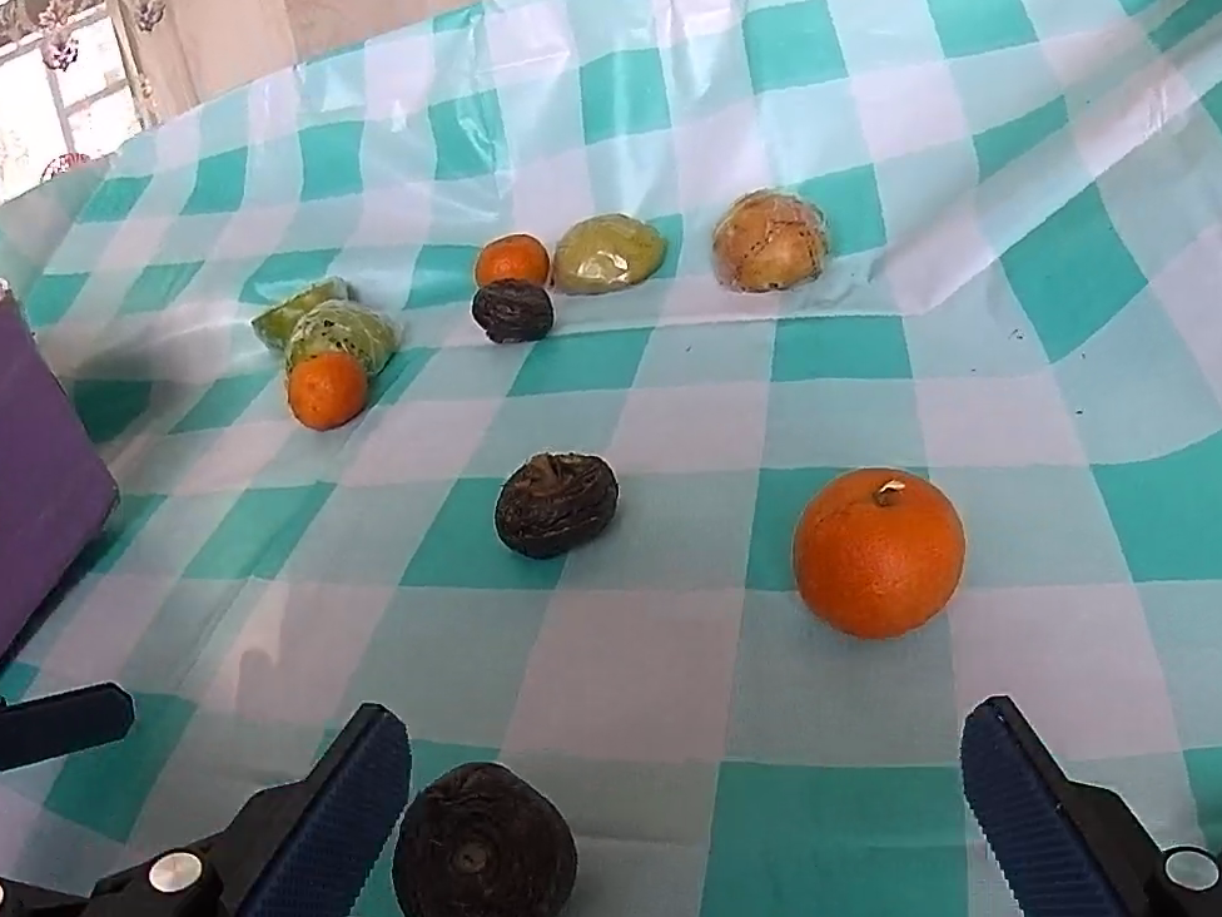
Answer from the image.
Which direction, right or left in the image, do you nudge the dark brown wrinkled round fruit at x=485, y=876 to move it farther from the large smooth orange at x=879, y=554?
Left
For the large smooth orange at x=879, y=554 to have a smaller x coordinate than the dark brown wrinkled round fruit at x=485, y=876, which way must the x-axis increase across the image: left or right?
Left
